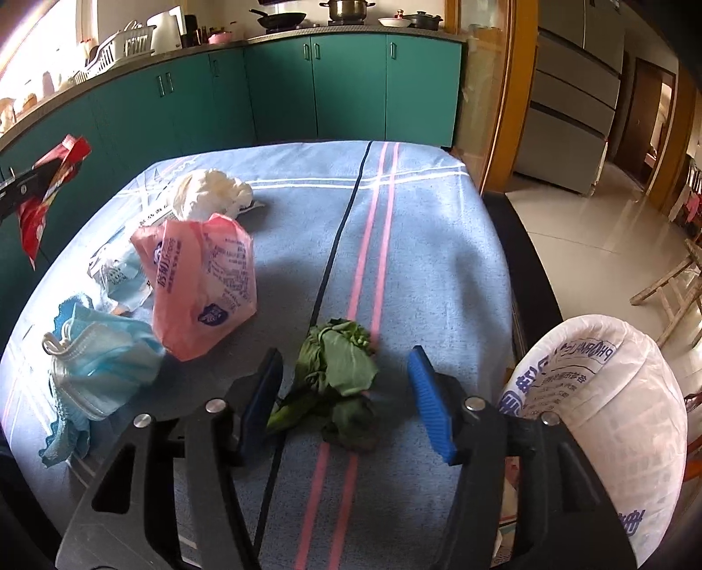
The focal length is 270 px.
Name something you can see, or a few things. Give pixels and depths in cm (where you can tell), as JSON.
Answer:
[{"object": "crumpled white tissue", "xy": [211, 197], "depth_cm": 19.5}, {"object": "wilted green vegetable leaf", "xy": [338, 377], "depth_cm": 10.5}, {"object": "white trash bag", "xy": [610, 412]}, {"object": "cloth", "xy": [430, 228], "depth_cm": 20.4}, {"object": "pink plastic bag", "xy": [202, 285], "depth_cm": 11.9}, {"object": "clear wrapper", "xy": [119, 276]}]

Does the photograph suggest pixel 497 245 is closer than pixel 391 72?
Yes

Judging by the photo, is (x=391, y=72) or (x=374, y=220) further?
(x=391, y=72)

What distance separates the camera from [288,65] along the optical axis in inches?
46.15

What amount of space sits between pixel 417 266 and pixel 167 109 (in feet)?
3.932

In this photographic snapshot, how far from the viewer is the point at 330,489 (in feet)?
0.312

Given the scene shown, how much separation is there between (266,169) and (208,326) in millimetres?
231

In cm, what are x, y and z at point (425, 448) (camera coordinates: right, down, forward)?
(3.6, 7.6, 10.5)

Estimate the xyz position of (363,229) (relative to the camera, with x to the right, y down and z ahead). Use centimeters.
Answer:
(1.3, -4.3, 20.9)

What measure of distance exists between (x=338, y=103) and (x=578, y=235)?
154.0 centimetres

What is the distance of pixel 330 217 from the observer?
0.728 ft

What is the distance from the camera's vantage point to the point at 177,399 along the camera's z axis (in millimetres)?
121

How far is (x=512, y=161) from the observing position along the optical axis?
1048mm

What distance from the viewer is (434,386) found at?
0.086m

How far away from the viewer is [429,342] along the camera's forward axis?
0.143 m

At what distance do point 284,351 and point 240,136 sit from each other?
167.2 cm

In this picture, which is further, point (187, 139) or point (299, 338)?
point (187, 139)

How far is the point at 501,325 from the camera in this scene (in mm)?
161
